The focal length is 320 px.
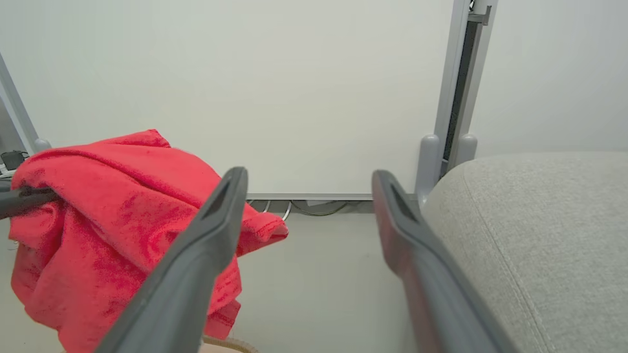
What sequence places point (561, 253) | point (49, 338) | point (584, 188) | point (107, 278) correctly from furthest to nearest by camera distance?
point (49, 338), point (584, 188), point (561, 253), point (107, 278)

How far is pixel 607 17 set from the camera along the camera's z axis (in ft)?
1.758

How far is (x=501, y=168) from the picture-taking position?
1.277 ft

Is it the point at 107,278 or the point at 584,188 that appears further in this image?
the point at 584,188

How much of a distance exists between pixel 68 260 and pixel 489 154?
0.764 meters

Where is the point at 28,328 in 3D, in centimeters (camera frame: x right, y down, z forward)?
(-56.8, 30.3, 61.2)

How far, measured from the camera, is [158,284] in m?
0.066

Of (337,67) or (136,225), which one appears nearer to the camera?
(136,225)

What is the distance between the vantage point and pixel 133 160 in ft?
0.758

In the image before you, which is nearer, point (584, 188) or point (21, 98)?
point (584, 188)

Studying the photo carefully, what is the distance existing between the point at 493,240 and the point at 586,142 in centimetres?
58.1

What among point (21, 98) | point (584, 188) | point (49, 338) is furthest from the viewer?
point (21, 98)

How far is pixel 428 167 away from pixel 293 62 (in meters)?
0.386

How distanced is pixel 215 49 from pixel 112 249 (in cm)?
52.4

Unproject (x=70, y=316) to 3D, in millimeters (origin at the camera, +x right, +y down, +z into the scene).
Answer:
(-161, 93, 206)

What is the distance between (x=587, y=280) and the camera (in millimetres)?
235

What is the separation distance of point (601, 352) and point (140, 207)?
31.2 centimetres

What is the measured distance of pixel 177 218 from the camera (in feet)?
0.731

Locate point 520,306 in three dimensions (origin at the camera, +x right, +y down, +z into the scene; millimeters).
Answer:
(160, 101, 246)

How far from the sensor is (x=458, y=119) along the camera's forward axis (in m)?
0.679

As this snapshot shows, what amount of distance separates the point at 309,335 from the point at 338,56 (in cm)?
53.2

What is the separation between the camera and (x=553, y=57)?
23.09 inches

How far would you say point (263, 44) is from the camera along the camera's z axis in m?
0.617
